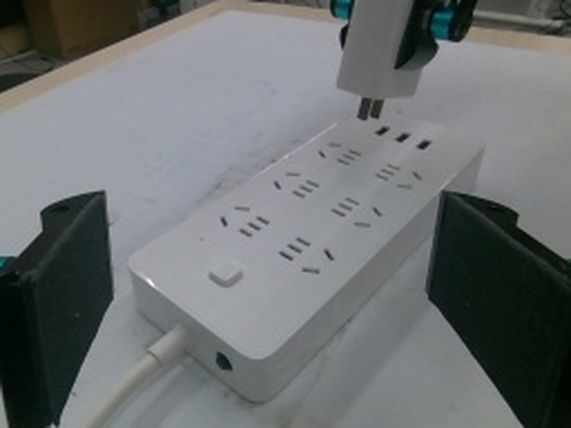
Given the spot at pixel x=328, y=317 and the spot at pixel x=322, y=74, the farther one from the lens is the spot at pixel x=322, y=74.
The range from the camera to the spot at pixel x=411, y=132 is 31.7 cm.
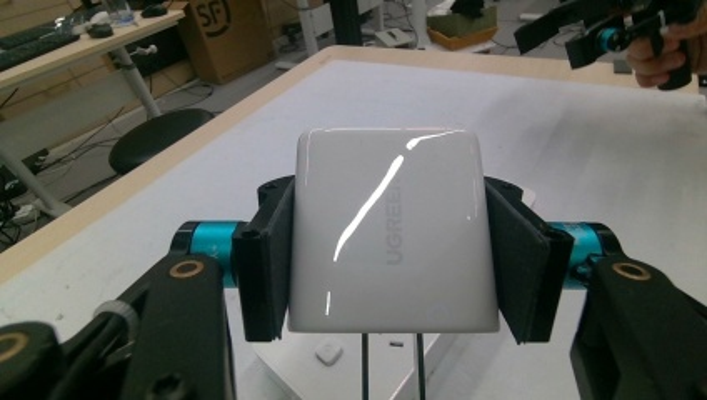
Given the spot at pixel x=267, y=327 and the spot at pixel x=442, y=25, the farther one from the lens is the spot at pixel x=442, y=25.
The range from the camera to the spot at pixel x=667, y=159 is 32.4 cm.
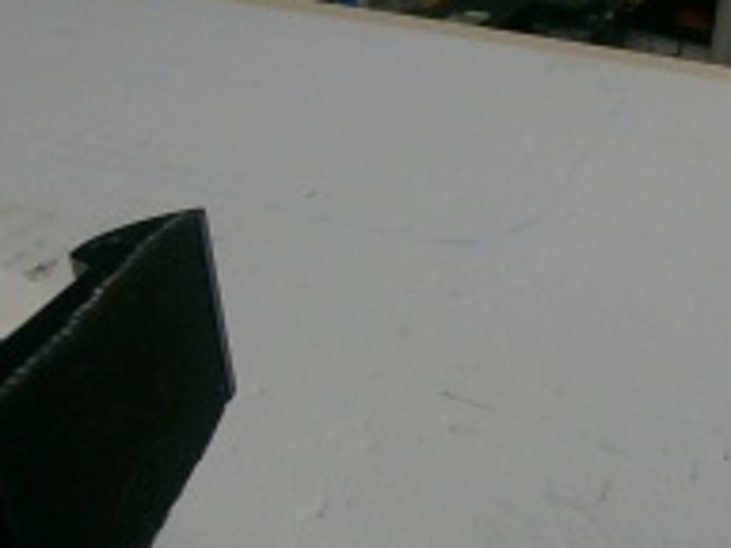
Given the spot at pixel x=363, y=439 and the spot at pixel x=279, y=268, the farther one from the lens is the spot at pixel x=279, y=268.
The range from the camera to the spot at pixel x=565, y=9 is 169.8 cm.
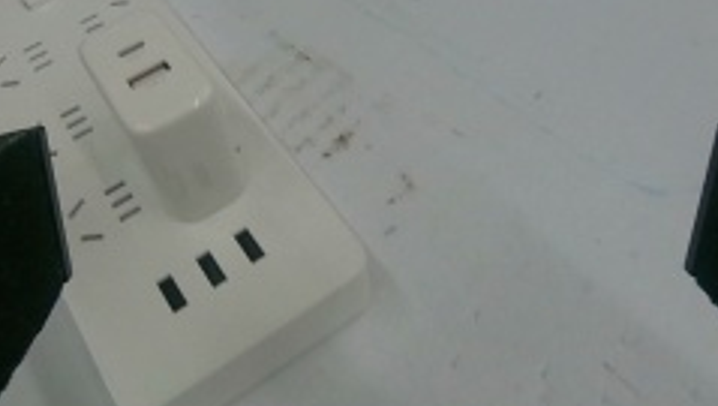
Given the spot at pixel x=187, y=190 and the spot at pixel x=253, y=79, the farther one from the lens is the spot at pixel x=253, y=79.
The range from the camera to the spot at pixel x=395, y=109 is 27.1 cm.
